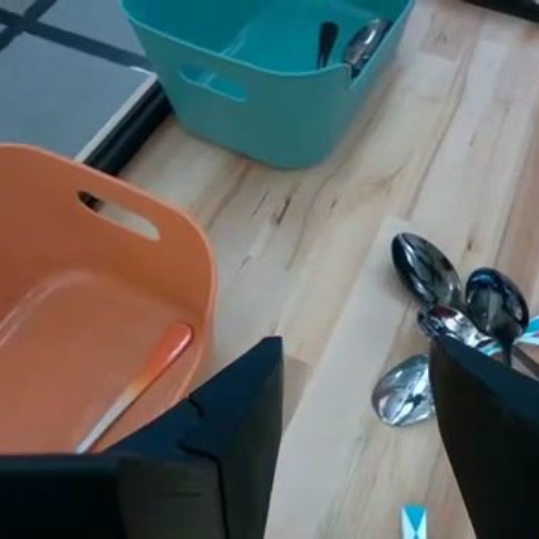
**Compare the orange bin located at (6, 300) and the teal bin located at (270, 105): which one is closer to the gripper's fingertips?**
teal bin

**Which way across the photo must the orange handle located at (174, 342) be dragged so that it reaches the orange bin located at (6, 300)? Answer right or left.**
left

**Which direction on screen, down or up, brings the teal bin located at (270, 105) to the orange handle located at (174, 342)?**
down

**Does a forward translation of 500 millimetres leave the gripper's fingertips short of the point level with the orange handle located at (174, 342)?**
No.

